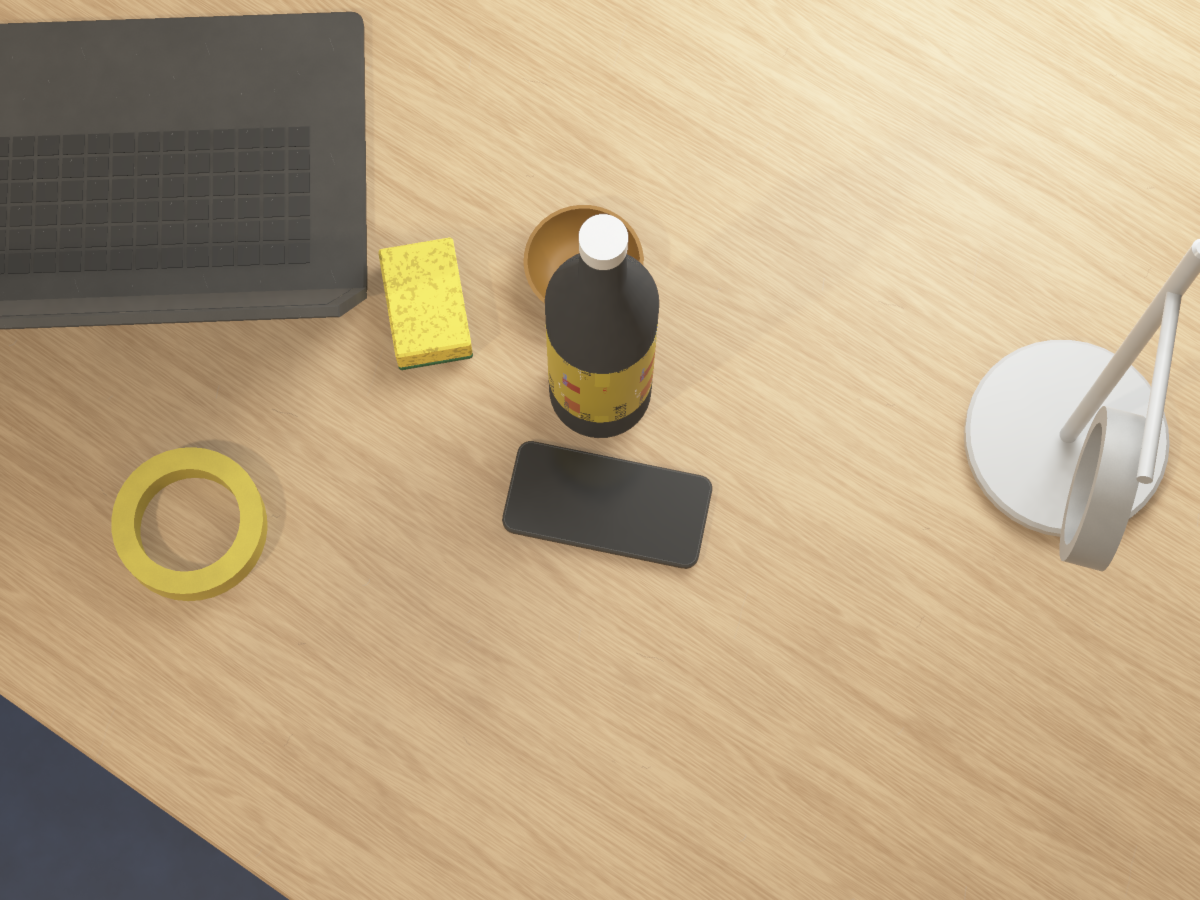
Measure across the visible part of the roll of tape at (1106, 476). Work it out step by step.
Physical size ≈ 9.4 cm
Edges: (1083, 565), (1124, 411)
Apparent size = sqrt((1124 - 1083)^2 + (565 - 411)^2) = 159 px
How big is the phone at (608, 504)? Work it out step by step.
Physical size ≈ 14.5 cm
Edges: (510, 485), (705, 524)
Apparent size = sqrt((705 - 510)^2 + (524 - 485)^2) = 199 px
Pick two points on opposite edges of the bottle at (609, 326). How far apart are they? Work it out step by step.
Physical size ≈ 7.3 cm
Edges: (546, 326), (657, 326)
Apparent size = 657 - 546 = 111 px
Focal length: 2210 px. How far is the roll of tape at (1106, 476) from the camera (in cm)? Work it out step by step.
Depth = focal length * physical size / apparent size = 2210 * 9.4 / 159 = 130.7 cm
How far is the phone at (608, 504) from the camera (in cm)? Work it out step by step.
Depth = focal length * physical size / apparent size = 2210 * 14.5 / 199 = 161.0 cm
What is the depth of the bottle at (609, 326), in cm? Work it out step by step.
Depth = focal length * physical size / apparent size = 2210 * 7.3 / 111 = 145.3 cm
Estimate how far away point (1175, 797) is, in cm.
155.3
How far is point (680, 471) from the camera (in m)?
1.610
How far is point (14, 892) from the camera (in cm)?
227.6
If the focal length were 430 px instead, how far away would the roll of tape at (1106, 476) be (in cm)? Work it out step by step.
Depth = focal length * physical size / apparent size = 430 * 9.4 / 159 = 25.4 cm
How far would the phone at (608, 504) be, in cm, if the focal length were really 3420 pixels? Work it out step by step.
Depth = focal length * physical size / apparent size = 3420 * 14.5 / 199 = 249.2 cm
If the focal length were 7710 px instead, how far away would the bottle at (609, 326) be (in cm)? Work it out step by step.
Depth = focal length * physical size / apparent size = 7710 * 7.3 / 111 = 507.1 cm
